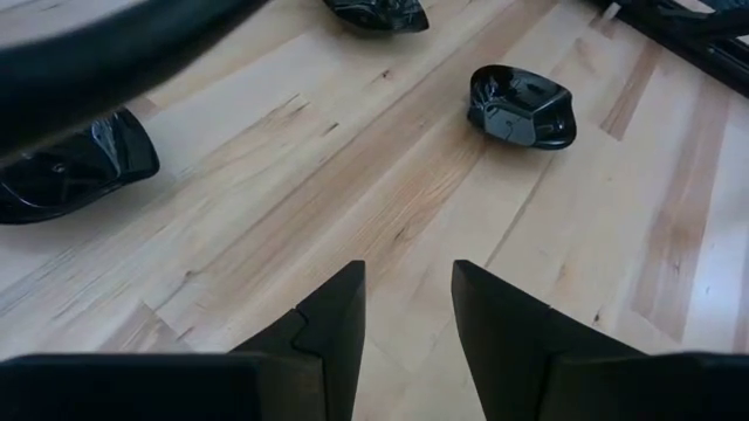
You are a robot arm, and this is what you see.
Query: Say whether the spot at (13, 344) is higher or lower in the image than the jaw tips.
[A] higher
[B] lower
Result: B
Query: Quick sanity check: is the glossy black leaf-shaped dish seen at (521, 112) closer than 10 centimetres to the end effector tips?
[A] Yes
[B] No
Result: B
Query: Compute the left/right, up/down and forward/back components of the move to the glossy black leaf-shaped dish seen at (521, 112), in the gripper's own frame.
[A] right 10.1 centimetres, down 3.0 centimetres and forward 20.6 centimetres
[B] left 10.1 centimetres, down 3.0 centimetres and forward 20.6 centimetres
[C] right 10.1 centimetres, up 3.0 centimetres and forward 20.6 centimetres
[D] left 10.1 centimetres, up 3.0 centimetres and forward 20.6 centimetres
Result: C
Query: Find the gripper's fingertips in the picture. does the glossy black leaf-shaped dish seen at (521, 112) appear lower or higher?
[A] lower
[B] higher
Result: B
